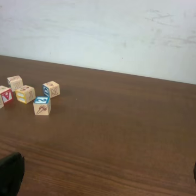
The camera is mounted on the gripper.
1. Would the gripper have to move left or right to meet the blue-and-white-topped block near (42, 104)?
Left, as far as I can tell.
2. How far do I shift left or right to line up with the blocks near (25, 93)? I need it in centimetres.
Just about 19.5 cm to the left.
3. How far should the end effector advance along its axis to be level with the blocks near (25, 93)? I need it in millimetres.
I'd say 302 mm.
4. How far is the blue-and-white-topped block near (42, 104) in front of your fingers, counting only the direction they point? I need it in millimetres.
Looks like 262 mm.
